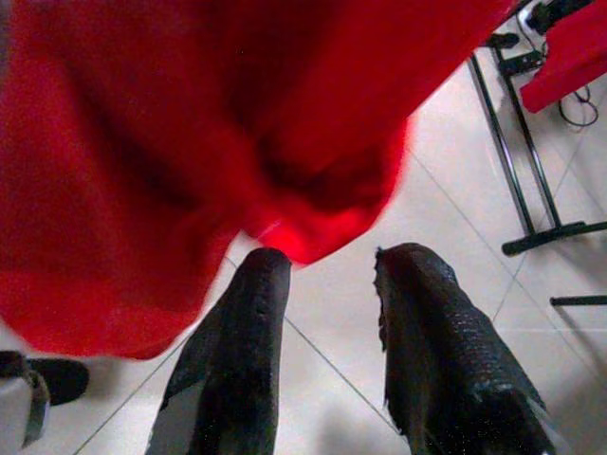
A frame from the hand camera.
Q1. how far away is the spot at 383,294 from the camera in this shot
In inches, please. Tell me briefly.
A1. The depth is 4 in.

Q2. The spot at 340,427 or the spot at 466,340, farther from camera? Tell me briefly.
A2. The spot at 340,427, it's more distant.

Q3. Give me the direct distance from the spot at 325,361 to the spot at 383,294. In inches, please. Tell me briefly.
A3. Roughly 26 in in a straight line.

Q4. What depth does the camera see the spot at 550,71 at? In inches, please. Tell me briefly.
A4. It's 37 in away.

Q5. Checking: how far is the spot at 466,340 from the spot at 550,71? In inches, please. Tell me briefly.
A5. I'd say 45 in.

Q6. which one closer to camera, the spot at 325,361 or the spot at 214,326? Tell me briefly.
A6. The spot at 214,326 sits closer.

Q7. What distance separates the spot at 300,322 from the camera? In inches, please. Tell me briefly.
A7. It's roughly 28 in from the lens.

Q8. How far do you reckon the spot at 214,326 is from the spot at 340,427? In inches, please. Tell me briefly.
A8. Straight line: 28 in.

